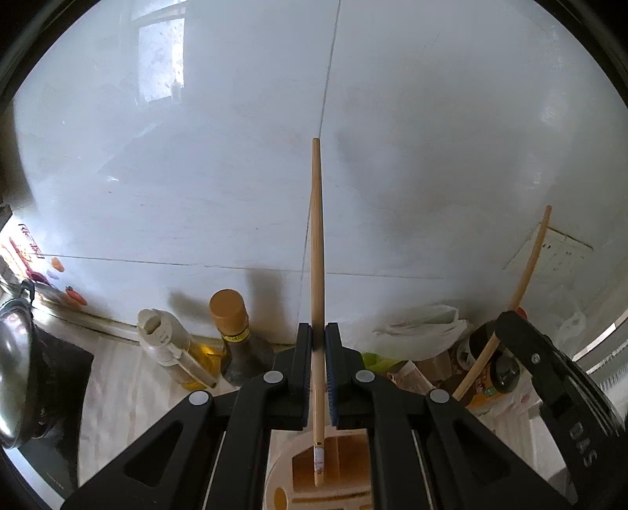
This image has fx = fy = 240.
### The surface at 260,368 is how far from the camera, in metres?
0.280 m, roughly.

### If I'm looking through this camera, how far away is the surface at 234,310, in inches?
7.7 in or so.

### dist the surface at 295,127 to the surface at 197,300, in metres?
Roughly 0.238 m.

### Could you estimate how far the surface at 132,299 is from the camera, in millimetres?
Roughly 279 mm from the viewpoint.

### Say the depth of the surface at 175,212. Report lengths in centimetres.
17.9 cm from the camera.

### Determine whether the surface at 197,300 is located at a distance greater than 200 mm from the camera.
yes

